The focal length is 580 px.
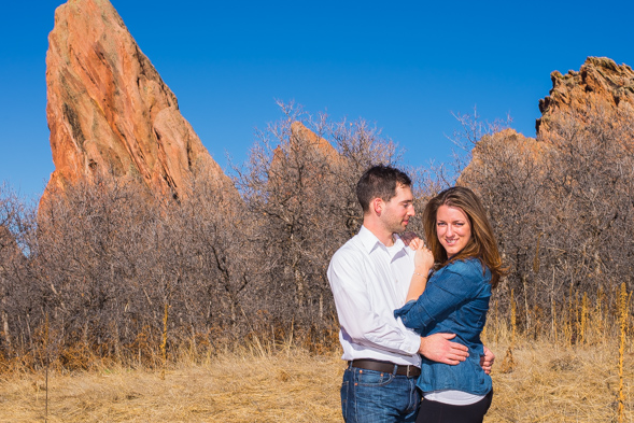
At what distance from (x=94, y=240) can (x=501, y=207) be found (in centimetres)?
1320

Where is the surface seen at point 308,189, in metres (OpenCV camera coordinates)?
(-0.19, -0.51, 13.93)

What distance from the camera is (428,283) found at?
221 cm

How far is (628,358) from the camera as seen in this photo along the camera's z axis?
7088 mm

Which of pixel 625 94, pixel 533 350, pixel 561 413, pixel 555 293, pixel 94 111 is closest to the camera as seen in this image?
pixel 561 413

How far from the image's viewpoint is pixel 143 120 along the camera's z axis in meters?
50.2

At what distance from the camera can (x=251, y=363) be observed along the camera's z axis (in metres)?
8.97

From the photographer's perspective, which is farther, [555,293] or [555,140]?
[555,140]

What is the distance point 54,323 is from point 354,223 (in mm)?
7849

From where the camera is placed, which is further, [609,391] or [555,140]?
[555,140]

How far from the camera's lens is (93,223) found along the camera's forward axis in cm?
2198

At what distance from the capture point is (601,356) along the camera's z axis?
709 cm

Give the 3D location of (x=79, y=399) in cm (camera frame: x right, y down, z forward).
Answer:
(-289, 230, 735)

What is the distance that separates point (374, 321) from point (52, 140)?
49.8 metres

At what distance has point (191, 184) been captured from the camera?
36.3 meters

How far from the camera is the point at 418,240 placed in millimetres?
2560

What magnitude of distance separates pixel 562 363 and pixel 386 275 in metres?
5.71

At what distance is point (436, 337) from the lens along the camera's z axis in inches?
85.1

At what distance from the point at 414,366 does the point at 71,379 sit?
29.6 feet

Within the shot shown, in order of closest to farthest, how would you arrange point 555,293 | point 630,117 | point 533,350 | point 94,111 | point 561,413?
point 561,413
point 533,350
point 555,293
point 630,117
point 94,111

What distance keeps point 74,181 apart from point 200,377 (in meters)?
38.4

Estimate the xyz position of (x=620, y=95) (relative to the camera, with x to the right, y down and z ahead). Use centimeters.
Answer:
(1881, -721, 3499)

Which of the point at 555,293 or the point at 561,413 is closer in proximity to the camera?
the point at 561,413
